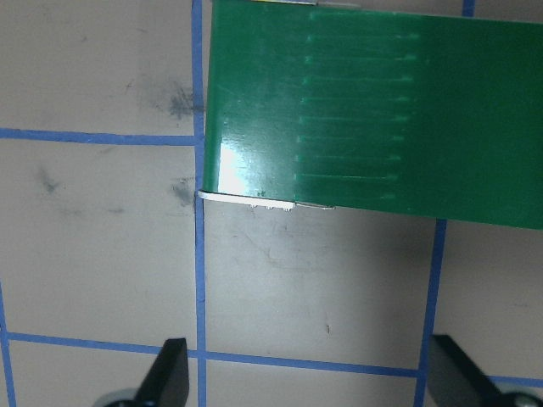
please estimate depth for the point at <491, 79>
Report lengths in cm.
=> Looks like 29.3 centimetres.
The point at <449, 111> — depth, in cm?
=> It's about 29.9 centimetres away.
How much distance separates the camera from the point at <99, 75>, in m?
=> Looks like 0.387 metres.
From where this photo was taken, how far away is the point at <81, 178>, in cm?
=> The camera is 41.1 centimetres from the point at <81, 178>.
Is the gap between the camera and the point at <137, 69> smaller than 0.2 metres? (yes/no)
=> No
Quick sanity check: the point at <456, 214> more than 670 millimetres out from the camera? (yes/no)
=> No
